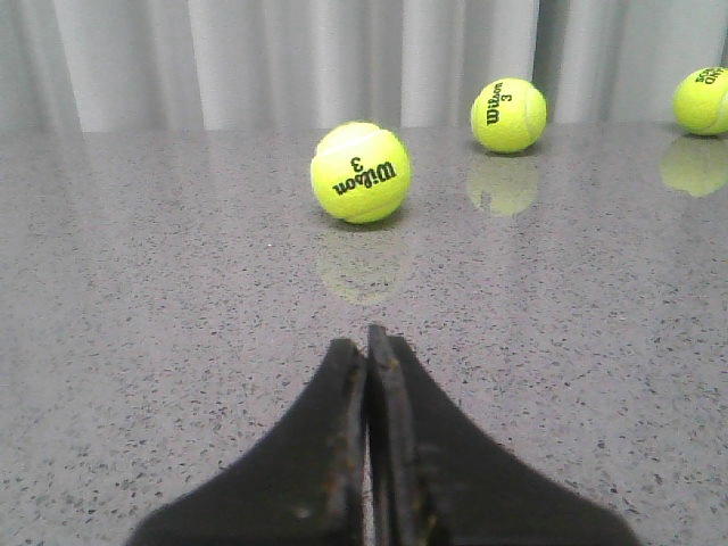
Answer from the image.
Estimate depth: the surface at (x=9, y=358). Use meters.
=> Approx. 0.260 m.
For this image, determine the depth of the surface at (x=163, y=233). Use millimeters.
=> Approx. 386 mm.
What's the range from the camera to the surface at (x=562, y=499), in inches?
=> Approx. 2.5 in.
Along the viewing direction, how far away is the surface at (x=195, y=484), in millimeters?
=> Approx. 190 mm.
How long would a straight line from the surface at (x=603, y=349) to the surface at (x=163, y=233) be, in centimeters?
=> Approx. 28.5 cm.
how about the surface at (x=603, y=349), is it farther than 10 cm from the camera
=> Yes.
